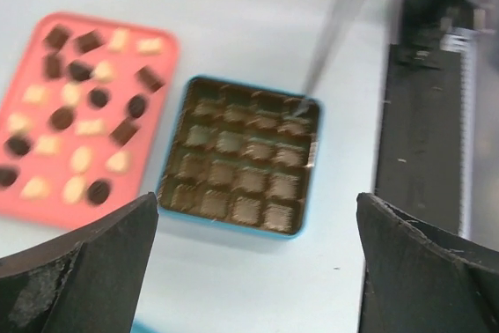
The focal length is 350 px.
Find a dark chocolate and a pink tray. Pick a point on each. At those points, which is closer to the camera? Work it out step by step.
Dark chocolate: at (59, 34), depth ≈ 50.7 cm
Pink tray: at (49, 210), depth ≈ 44.5 cm
Compare the depths: 44.5 < 50.7
Answer: pink tray
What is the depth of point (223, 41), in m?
0.525
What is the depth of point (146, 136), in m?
0.477
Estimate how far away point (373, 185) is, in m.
0.474
